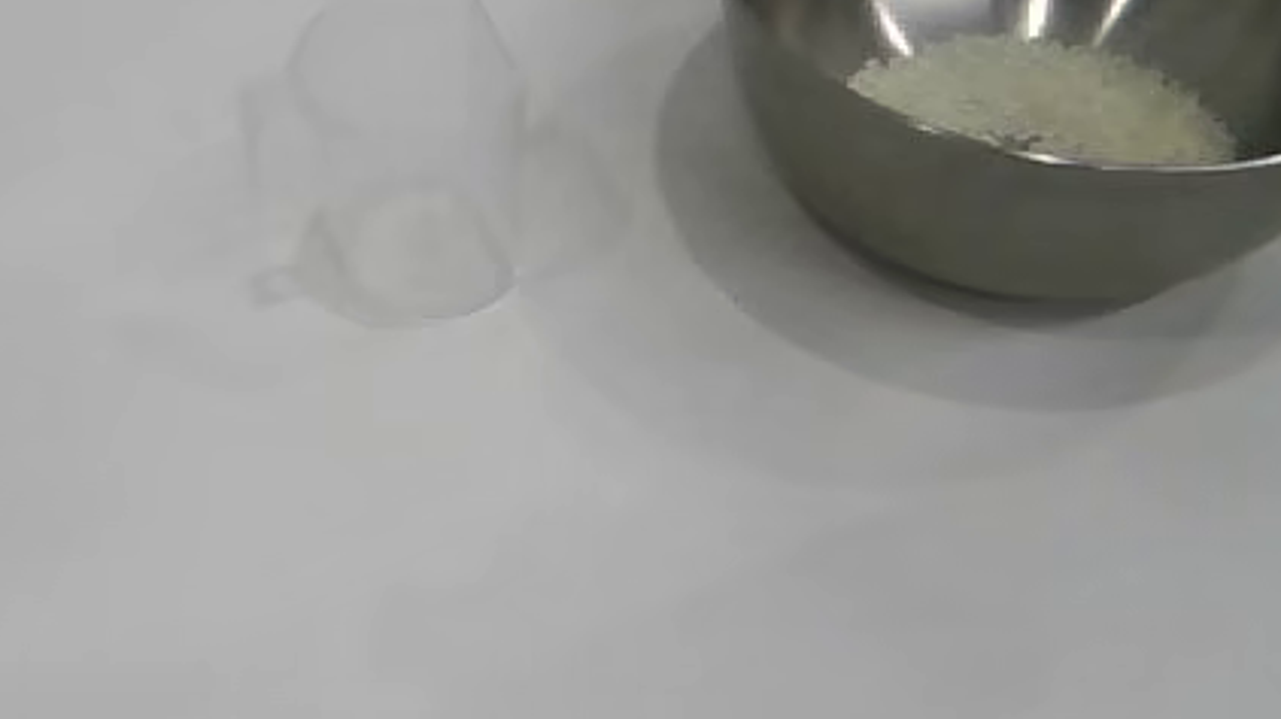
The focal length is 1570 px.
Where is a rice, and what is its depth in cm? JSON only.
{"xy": [1042, 98], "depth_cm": 51.0}
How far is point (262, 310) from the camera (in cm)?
47.3
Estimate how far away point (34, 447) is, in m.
0.45
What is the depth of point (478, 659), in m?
0.40
